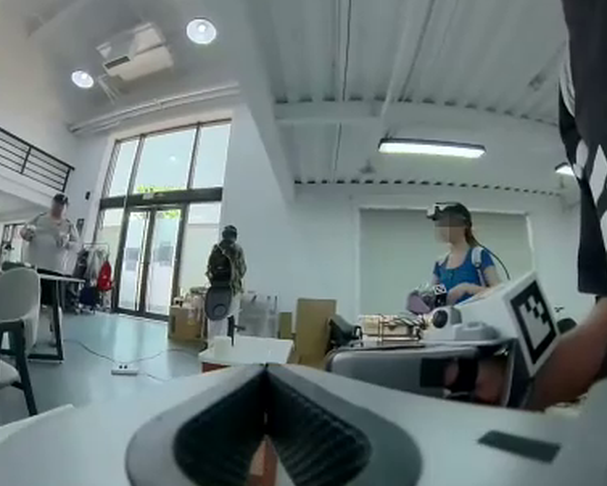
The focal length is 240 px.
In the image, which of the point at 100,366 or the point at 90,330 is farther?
the point at 90,330

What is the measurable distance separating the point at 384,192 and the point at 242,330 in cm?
317.1

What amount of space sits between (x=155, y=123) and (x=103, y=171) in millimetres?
1785

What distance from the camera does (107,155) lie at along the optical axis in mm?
4634

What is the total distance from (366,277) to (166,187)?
14.031ft

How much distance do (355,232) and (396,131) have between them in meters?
1.75

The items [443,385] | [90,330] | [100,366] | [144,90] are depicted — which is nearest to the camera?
[443,385]

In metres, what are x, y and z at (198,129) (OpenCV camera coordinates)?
(-2.240, -2.541, 4.760)

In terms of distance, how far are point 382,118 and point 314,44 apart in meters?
0.88

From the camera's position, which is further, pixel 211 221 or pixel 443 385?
pixel 211 221

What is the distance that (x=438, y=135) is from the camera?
265.1 centimetres

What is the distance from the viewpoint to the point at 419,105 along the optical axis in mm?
2097

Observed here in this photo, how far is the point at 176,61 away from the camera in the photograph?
3.73 meters

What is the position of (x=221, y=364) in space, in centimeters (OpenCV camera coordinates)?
(-35.7, 55.1, 98.0)

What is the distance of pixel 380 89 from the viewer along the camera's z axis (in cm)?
200.2

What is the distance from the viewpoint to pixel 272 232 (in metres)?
4.00

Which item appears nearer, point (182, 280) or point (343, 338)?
point (343, 338)

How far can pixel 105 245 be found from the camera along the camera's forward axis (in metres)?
4.12

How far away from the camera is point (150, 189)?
4.54 m

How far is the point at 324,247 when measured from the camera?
155.67 inches

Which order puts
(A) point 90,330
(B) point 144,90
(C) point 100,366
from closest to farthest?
(C) point 100,366 < (A) point 90,330 < (B) point 144,90

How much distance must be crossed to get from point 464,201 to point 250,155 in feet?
12.75

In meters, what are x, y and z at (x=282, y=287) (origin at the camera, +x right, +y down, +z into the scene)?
(-0.326, 0.711, 3.843)
